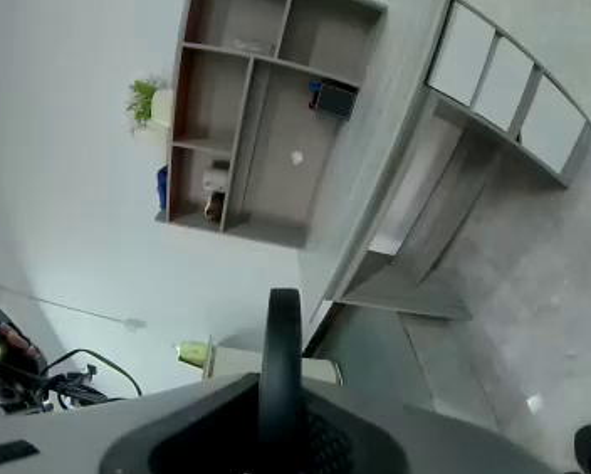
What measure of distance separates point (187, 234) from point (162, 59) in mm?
748

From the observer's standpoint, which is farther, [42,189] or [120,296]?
[120,296]

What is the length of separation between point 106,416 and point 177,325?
5.715ft

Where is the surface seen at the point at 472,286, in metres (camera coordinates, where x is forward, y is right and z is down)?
(0.959, 0.749, 0.197)

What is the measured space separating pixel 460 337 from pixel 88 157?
5.823 feet

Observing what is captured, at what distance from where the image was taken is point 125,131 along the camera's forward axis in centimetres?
83.9

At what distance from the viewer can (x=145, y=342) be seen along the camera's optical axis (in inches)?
64.36

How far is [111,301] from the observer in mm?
1376

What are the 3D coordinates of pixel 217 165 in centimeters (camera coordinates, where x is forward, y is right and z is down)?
(94.2, -29.9, -28.1)

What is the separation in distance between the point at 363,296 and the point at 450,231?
1.316 feet

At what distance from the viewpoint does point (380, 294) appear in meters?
0.88

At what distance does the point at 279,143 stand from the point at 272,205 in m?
0.26

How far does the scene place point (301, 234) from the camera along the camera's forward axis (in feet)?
3.61

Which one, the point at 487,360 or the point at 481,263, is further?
the point at 481,263

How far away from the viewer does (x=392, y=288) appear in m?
0.93

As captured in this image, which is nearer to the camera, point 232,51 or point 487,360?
point 232,51

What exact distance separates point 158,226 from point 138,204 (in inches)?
5.51

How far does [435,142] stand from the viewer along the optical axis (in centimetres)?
96.8

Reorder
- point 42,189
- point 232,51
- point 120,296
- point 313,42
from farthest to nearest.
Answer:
point 120,296 → point 42,189 → point 313,42 → point 232,51

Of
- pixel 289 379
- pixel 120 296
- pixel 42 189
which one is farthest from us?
pixel 120 296

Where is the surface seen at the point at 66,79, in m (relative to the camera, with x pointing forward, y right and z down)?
(0.679, -0.870, -0.638)

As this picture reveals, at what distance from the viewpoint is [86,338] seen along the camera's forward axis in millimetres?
1611

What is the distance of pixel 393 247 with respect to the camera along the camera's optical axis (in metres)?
1.23
